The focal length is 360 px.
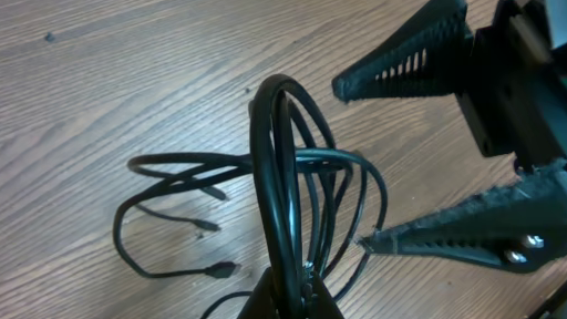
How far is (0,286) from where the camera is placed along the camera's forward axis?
33.9cm

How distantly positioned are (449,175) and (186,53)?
0.379 metres

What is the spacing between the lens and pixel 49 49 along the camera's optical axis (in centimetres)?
38.6

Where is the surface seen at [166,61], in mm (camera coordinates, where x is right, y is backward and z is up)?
(-133, -416, 112)

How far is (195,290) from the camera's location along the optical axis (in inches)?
15.02

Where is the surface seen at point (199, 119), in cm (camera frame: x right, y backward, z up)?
(-9.5, -41.4, 4.6)

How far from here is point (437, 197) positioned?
48.0cm

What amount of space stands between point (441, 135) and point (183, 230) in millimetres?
365

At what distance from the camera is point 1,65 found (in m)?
0.372

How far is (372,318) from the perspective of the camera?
0.427 metres

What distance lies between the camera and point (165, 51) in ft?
1.370

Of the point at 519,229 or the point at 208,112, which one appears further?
the point at 208,112

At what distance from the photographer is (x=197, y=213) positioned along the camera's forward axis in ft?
1.298

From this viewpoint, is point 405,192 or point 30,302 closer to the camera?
point 30,302

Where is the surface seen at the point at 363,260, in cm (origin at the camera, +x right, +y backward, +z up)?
(9.8, -43.5, -12.3)

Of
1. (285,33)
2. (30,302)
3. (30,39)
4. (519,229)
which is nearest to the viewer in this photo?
(519,229)

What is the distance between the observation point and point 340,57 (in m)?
0.477

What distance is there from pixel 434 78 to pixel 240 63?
28.1 centimetres

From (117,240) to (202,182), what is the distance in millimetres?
102

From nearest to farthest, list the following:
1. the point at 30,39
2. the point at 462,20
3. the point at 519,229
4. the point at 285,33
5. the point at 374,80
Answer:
the point at 519,229 < the point at 462,20 < the point at 374,80 < the point at 30,39 < the point at 285,33

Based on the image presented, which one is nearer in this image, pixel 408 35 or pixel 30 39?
pixel 408 35

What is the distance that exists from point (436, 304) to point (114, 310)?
1.235 feet

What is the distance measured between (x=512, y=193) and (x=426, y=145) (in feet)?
1.256
